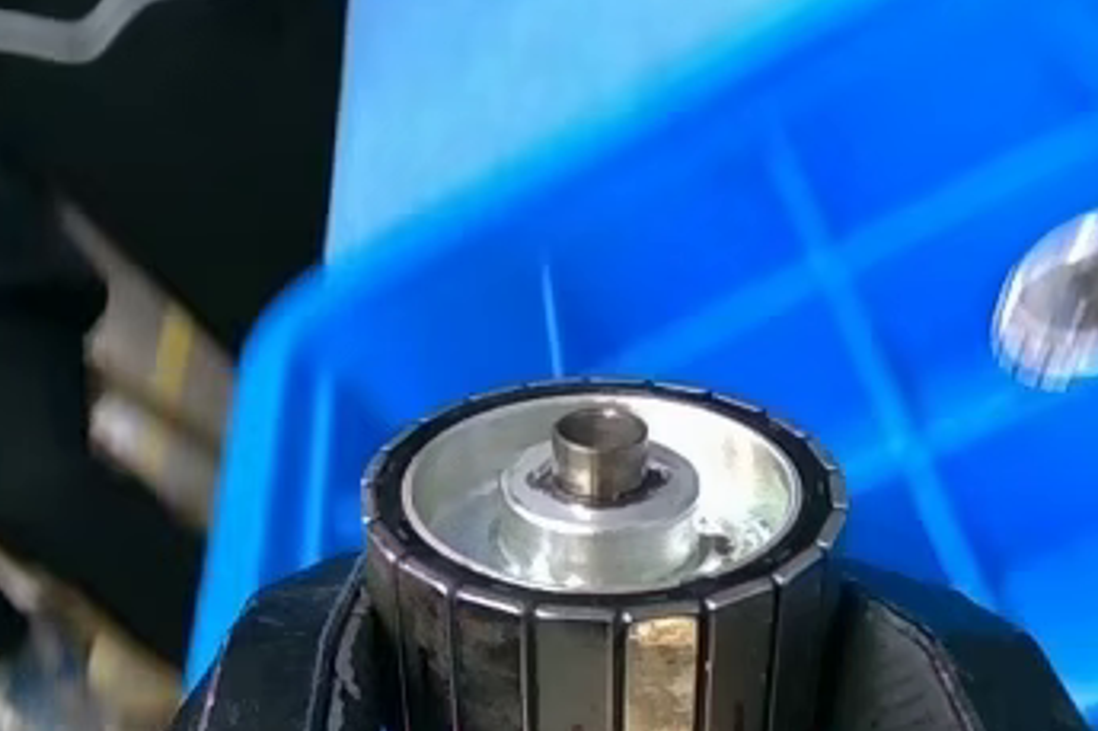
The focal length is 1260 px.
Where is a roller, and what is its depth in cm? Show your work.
Location: (598, 604)
Endpoints: (372, 603), (828, 626)
Size in pixels = √((828 − 372)² + (626 − 603)²) = 457 px
Physical size ≈ 3.2 cm
Depth = focal length × physical size / size in pixels = 1260 × 3.2 / 457 = 8.8 cm
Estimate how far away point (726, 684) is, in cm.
8.4
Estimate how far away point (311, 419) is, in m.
0.247
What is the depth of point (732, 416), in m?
0.104
